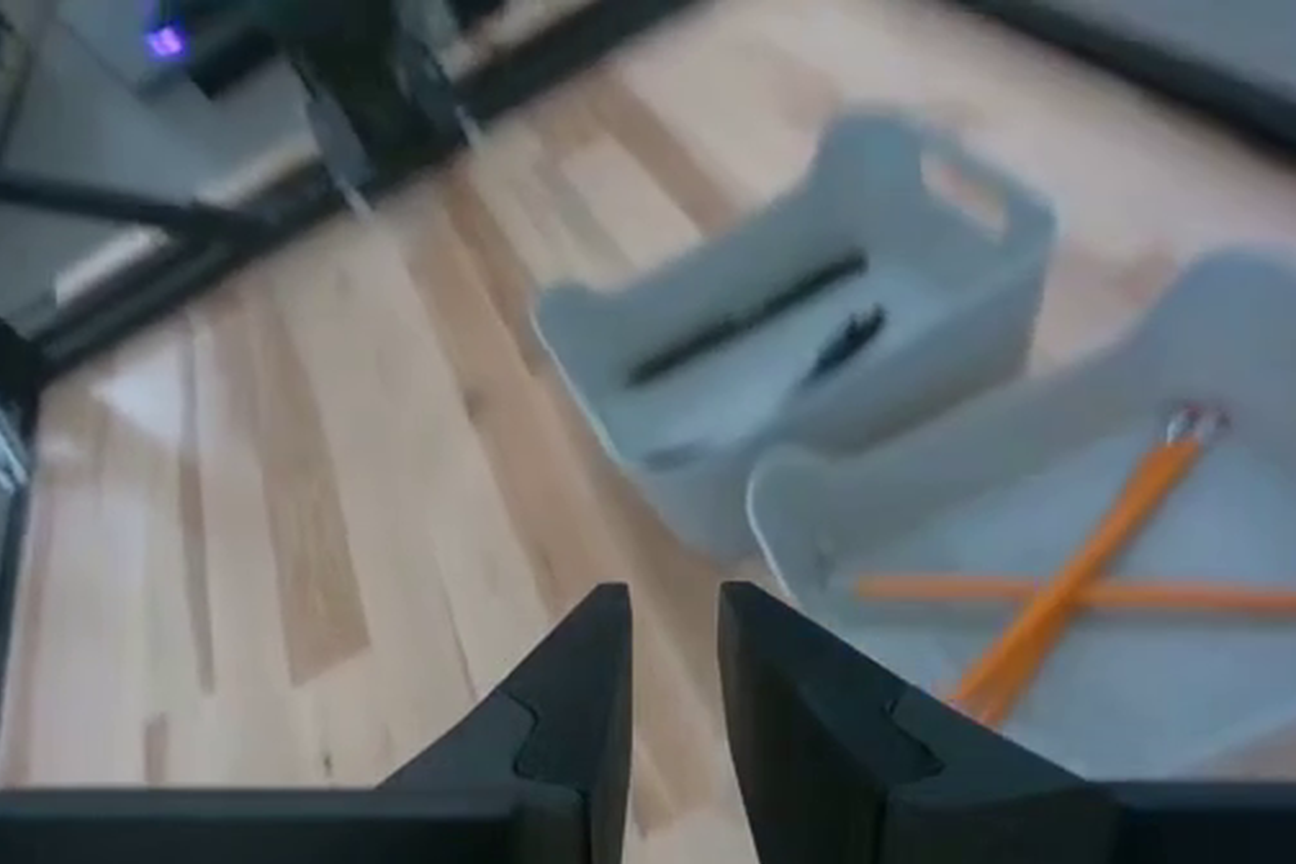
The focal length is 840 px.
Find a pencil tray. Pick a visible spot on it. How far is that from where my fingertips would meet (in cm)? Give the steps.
Where the fingertips would meet: at (674, 611), depth ≈ 10.9 cm
Pencil tray: at (903, 207), depth ≈ 41.6 cm
Ahead = object depth - fingertip depth = 41.6 - 10.9 = 30.7 cm
Right of the fingertips ≈ 14.5 cm
Down from the fingertips ≈ -15.0 cm
Total distance = √(ahead² + right² + down²) = √(30.7² + 14.5² + (-15.0)²) = 37.1 cm
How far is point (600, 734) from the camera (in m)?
0.067
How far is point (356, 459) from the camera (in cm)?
49.7
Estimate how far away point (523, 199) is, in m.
0.595
